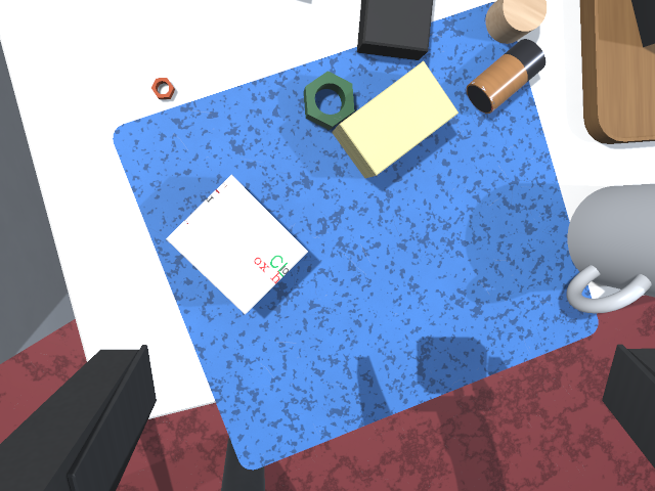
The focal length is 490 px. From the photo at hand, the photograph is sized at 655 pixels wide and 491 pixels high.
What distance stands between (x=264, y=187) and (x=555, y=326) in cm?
24.9

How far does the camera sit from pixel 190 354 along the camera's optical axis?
35.2 cm

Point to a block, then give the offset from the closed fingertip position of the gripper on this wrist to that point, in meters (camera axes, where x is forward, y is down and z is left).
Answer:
(395,121), offset (0.237, -0.102, -0.035)

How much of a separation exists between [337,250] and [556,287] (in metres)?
0.175

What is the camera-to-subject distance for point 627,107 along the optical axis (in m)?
0.379

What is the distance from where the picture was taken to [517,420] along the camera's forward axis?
4.293 feet

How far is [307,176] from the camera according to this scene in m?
0.353

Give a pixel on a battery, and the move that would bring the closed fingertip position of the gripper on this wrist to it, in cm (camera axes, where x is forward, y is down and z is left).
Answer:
[506, 76], offset (25.6, -13.8, -11.3)

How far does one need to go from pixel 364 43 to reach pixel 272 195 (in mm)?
120

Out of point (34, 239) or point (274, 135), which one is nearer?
point (274, 135)

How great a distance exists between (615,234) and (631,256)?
0.020 metres

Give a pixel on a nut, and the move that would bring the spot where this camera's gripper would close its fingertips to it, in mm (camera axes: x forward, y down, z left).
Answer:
[339,89], offset (255, -129, 1)

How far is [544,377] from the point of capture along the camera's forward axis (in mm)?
1309

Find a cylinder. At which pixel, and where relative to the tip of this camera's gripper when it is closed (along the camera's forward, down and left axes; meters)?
[514,18], offset (0.253, -0.176, -0.118)

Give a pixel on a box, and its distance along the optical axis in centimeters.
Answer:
(237, 244), 31.1 centimeters

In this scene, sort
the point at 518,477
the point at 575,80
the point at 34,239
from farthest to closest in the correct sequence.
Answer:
the point at 518,477 → the point at 34,239 → the point at 575,80

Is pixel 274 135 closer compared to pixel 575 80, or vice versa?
pixel 274 135

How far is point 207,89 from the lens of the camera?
0.339m

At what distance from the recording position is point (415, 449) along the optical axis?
1.276m

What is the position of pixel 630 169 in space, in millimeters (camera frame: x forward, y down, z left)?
(386, -59, -235)

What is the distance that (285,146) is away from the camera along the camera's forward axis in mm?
349

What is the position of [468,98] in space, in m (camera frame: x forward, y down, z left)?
(0.364, -0.108, -0.103)
